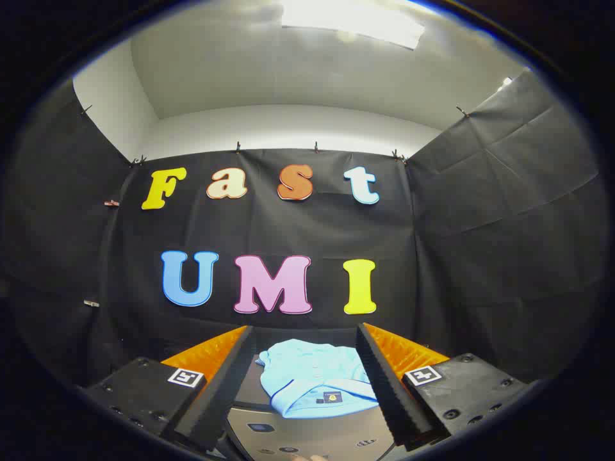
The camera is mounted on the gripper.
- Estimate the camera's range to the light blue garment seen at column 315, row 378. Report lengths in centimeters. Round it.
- Looks like 30 centimeters.
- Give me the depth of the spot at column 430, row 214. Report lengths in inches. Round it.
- Close to 36 inches.
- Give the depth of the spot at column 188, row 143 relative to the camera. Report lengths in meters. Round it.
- Looks like 1.76 meters.
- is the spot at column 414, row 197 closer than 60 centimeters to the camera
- No.
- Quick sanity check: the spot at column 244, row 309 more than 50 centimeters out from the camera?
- Yes.
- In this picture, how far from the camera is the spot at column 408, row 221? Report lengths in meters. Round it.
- I'd estimate 1.04 meters.
